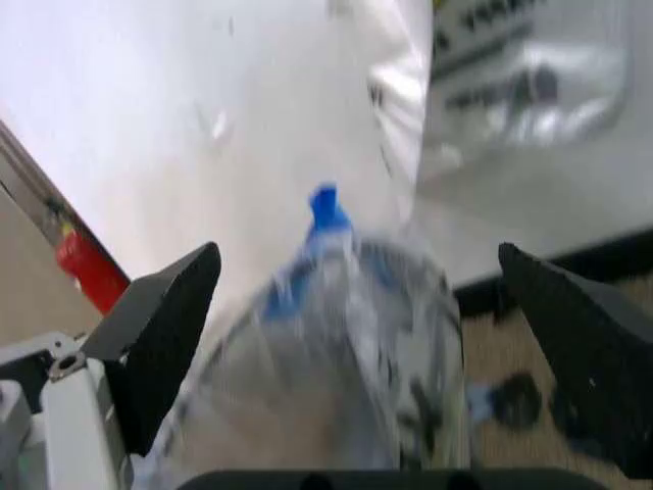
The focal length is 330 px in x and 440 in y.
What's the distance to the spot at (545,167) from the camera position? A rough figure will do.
388 mm

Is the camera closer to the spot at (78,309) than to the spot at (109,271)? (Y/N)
N

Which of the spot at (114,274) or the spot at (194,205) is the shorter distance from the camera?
The spot at (194,205)

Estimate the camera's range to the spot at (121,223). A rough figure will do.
703 mm

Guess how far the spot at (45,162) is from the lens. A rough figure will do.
693 mm

